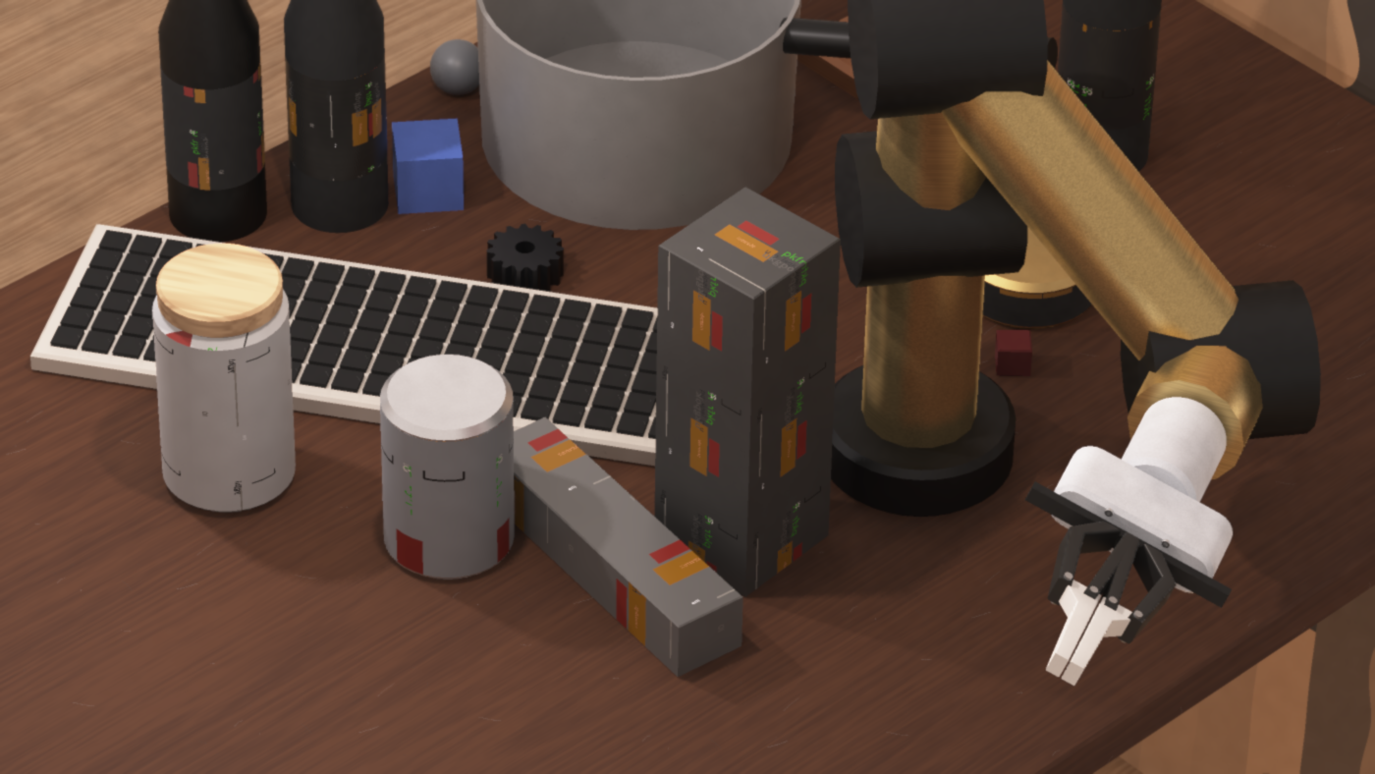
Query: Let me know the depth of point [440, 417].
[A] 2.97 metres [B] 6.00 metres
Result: [A]
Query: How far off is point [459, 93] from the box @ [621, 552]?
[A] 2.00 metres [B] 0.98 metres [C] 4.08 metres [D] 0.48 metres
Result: [D]
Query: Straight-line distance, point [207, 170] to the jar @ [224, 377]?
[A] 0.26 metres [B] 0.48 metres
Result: [A]
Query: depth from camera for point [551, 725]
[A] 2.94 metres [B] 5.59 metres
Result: [A]
